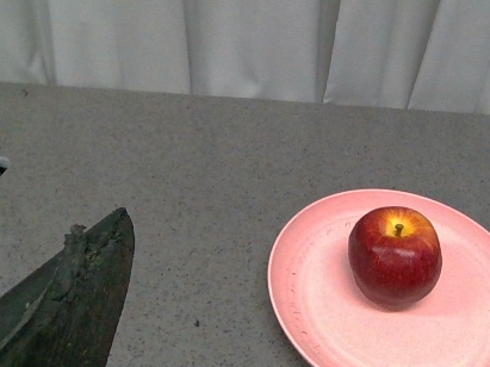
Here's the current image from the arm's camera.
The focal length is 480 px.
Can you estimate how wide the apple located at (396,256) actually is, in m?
around 0.075 metres
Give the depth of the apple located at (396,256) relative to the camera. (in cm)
around 37.2 centimetres
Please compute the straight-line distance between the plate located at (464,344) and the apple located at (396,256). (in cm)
around 9.4 centimetres
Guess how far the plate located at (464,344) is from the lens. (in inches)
around 15.0 inches
